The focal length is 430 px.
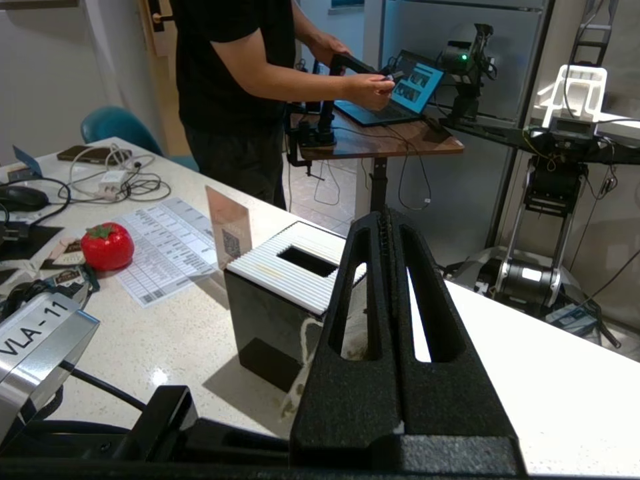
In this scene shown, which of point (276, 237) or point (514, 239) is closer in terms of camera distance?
point (276, 237)

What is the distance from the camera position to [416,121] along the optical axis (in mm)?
1457

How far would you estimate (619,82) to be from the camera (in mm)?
1588

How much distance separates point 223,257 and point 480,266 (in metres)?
1.207

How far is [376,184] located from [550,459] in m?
1.151

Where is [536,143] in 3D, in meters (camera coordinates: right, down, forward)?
(0.612, -0.275, 1.174)

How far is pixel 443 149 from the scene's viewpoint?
125.8 cm

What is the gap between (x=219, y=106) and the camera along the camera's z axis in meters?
1.135

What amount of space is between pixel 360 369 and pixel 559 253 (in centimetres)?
130.5

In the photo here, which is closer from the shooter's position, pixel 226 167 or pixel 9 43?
pixel 226 167

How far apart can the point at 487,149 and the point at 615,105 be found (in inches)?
24.76

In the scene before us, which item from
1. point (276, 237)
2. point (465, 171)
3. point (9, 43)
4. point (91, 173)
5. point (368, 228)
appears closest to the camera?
point (368, 228)

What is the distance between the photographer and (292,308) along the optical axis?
44.0cm

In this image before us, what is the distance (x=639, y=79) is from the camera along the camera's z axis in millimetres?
1545

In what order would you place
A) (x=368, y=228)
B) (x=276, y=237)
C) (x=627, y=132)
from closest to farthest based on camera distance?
(x=368, y=228), (x=276, y=237), (x=627, y=132)

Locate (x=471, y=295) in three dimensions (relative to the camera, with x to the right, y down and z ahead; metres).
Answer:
(0.242, 0.089, 0.672)

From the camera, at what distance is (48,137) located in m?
2.172

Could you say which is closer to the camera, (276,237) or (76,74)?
(276,237)

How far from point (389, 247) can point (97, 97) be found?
8.426ft

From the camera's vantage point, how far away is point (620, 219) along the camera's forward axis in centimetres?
141.6

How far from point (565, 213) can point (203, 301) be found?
104.8 cm

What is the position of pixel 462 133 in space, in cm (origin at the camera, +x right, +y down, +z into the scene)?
(52.4, -39.1, 154.7)

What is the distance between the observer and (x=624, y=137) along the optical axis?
1.310 m
